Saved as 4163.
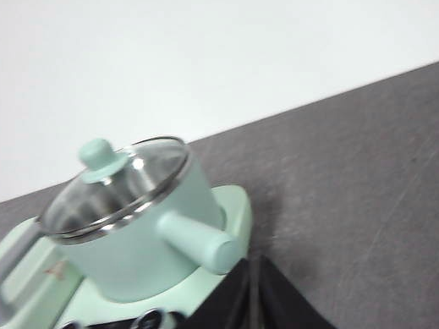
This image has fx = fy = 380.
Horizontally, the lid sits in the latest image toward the left.
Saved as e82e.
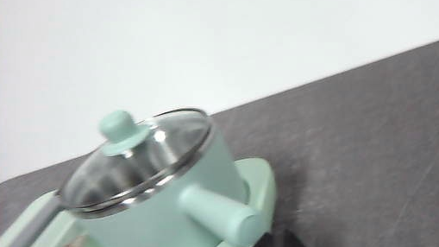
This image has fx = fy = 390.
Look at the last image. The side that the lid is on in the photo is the left.
